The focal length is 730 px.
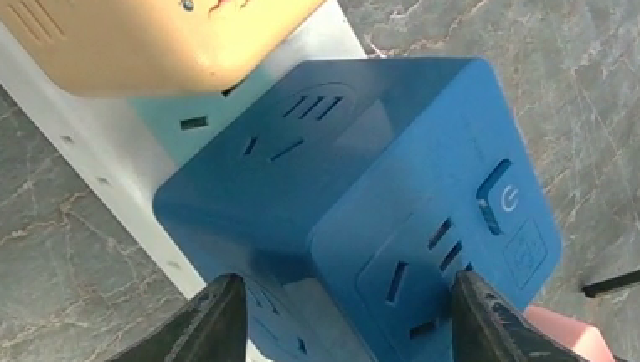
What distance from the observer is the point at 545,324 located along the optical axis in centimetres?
18.2

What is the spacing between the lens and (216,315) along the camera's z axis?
0.119 metres

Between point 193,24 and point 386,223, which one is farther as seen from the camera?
point 386,223

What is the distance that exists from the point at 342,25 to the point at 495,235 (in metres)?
0.076

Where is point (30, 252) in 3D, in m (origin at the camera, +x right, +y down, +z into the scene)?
(-0.071, 0.018, 0.182)

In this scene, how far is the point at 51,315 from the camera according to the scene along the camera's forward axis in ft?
0.610

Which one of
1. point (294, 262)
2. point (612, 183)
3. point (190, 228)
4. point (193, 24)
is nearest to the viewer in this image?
point (193, 24)

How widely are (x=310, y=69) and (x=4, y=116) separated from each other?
0.074m

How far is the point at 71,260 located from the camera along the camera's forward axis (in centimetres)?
18.8

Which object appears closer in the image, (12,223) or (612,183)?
(12,223)

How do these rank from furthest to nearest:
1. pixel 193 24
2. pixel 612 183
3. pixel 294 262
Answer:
pixel 612 183 > pixel 294 262 > pixel 193 24

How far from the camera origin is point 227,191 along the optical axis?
5.88 inches

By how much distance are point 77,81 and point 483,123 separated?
0.078 m

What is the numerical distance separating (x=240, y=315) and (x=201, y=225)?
0.022 m

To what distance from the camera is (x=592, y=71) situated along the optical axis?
0.339 m

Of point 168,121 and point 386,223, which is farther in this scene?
point 168,121

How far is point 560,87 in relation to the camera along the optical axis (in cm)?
32.3

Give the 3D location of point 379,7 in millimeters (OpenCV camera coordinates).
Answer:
(21, -59, 249)

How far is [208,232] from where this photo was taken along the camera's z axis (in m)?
0.147

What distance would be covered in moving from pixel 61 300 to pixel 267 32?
0.110 m

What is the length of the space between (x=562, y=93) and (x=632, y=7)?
0.074 m

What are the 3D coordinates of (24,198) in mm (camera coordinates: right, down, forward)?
(-72, 4, 179)

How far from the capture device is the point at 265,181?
14.5 centimetres
